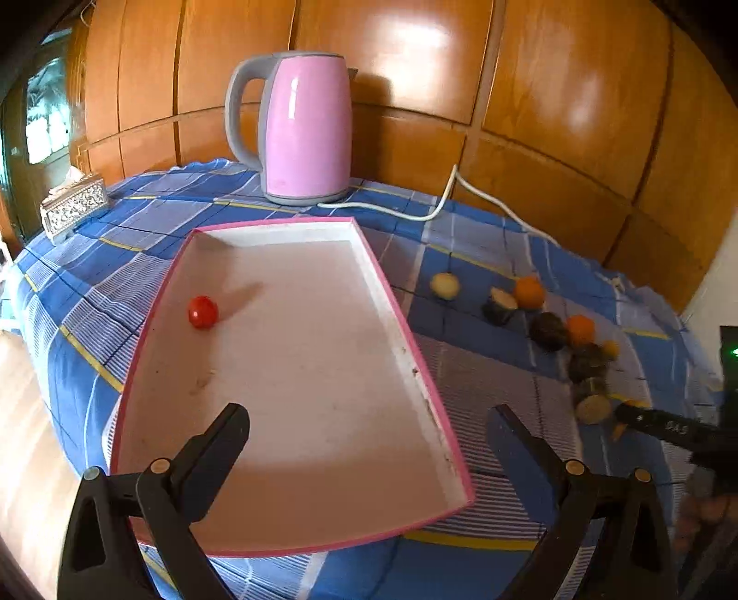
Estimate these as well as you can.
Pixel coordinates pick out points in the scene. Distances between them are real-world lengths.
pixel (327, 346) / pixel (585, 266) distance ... 0.430m
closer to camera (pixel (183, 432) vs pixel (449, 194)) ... pixel (183, 432)
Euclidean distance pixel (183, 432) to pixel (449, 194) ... 0.548m
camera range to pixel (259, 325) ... 0.208m
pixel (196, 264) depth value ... 0.251m
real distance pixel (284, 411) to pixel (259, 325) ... 0.077m
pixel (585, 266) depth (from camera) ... 0.357m
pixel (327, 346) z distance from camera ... 0.202m
